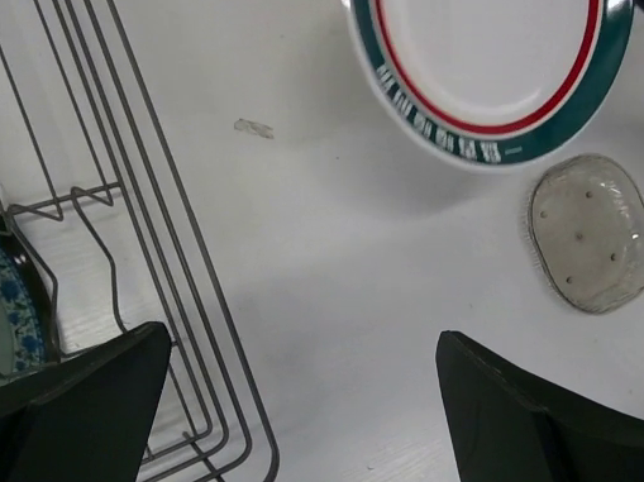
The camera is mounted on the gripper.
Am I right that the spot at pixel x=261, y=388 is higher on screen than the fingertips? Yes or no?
No.
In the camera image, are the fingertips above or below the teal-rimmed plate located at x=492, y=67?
Below.
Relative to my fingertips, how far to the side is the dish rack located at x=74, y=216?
Left by 0.158 metres.
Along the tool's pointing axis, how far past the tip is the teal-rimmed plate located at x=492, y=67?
0.184 metres.
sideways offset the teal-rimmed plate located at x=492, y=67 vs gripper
Right by 0.100 metres.
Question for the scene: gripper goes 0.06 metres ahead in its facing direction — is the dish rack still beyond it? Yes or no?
Yes.
